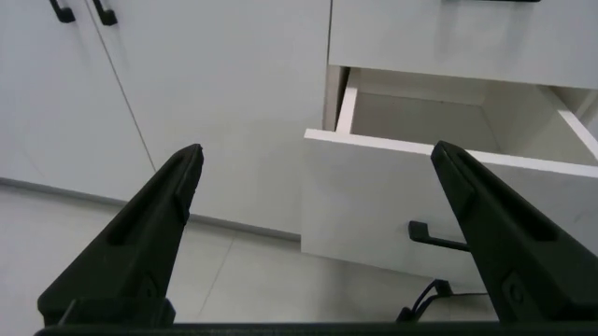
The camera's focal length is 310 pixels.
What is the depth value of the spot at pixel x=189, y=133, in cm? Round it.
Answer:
Its depth is about 59 cm.
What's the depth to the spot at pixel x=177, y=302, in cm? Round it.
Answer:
Approximately 71 cm.
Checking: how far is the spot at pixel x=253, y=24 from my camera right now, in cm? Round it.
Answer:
The spot at pixel x=253, y=24 sits about 43 cm away.
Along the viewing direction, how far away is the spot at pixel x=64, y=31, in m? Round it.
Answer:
Somewhere near 0.51 m.
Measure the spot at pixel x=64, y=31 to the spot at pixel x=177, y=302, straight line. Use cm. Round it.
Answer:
Roughly 59 cm in a straight line.
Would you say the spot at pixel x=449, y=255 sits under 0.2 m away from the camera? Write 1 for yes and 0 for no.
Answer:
0
